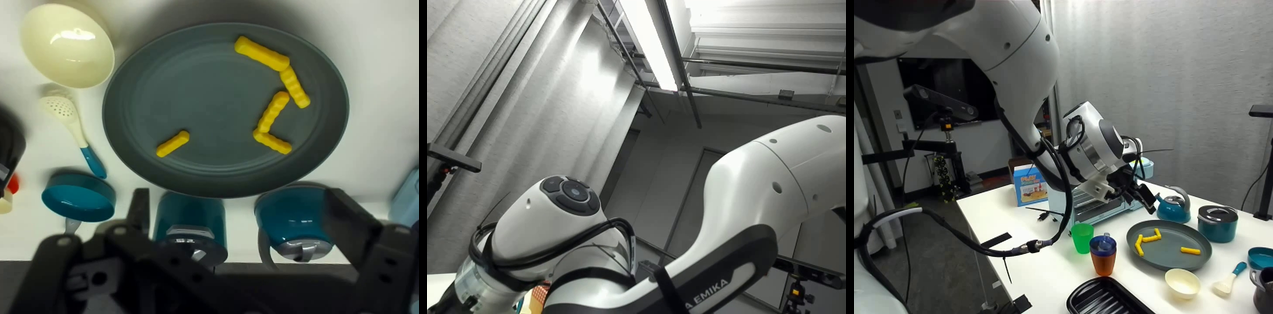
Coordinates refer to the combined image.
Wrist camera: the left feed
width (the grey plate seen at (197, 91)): 252 mm
